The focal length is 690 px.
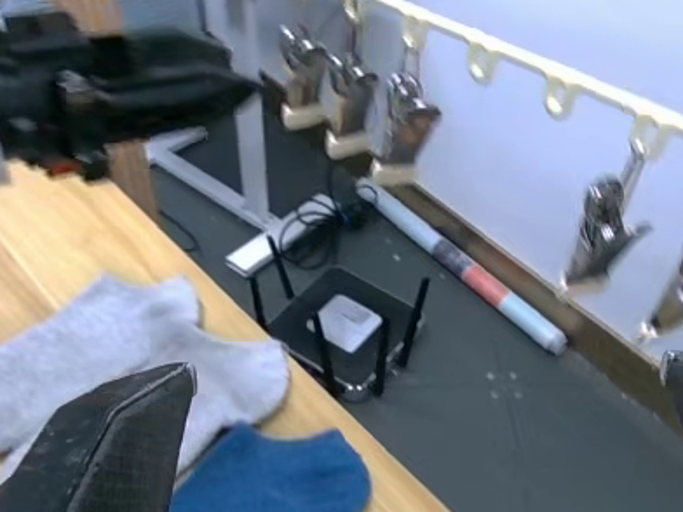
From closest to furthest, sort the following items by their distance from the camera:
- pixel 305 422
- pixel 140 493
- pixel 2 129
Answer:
pixel 140 493, pixel 2 129, pixel 305 422

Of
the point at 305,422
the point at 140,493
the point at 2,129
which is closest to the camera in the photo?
the point at 140,493

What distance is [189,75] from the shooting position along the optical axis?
0.301 m

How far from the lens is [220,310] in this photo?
46.4cm

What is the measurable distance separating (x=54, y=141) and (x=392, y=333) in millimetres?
1008

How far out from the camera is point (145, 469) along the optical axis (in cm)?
8.3

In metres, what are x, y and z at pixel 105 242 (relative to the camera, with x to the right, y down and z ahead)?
(-0.180, -0.009, 0.527)

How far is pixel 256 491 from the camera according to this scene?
1.184 feet

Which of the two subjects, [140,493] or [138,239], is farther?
[138,239]

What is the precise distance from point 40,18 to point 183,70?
0.059 metres

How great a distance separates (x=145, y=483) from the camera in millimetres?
83

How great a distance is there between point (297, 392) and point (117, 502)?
0.348 metres

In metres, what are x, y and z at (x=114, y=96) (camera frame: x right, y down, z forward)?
(-0.092, -0.064, 0.285)

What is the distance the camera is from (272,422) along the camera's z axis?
0.400m

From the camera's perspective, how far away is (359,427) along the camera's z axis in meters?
0.397

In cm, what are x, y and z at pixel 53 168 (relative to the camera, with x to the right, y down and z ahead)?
(-12.5, -3.7, 30.3)

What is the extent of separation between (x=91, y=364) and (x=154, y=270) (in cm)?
9.9

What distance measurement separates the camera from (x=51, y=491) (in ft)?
0.220

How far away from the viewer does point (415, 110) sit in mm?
313

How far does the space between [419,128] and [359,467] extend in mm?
186

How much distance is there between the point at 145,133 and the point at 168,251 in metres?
0.227

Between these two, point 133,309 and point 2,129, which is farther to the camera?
point 133,309

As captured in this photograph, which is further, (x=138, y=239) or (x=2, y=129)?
(x=138, y=239)
